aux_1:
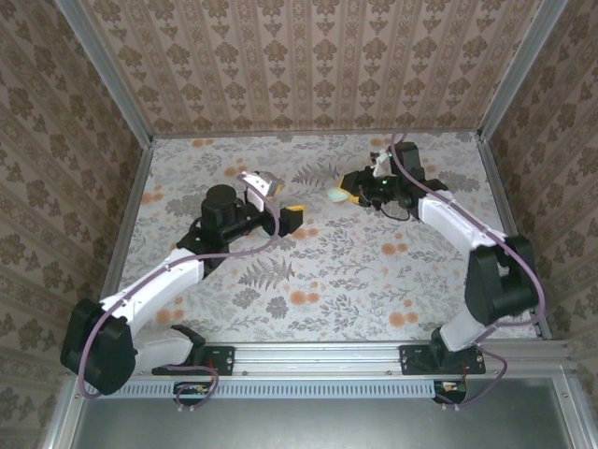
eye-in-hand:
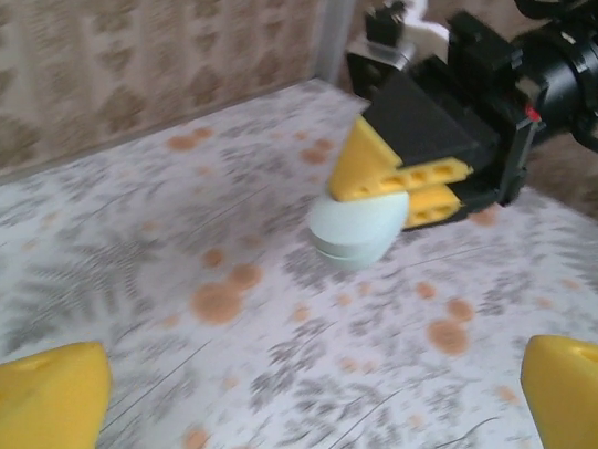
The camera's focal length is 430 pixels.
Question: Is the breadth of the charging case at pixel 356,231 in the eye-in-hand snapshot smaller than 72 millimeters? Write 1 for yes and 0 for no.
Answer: 1

